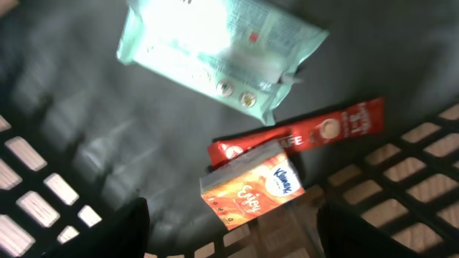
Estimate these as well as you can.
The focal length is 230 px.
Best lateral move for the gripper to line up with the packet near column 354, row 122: right.
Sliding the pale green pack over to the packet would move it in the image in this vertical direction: down.
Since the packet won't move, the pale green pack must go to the right in the image to meet it.
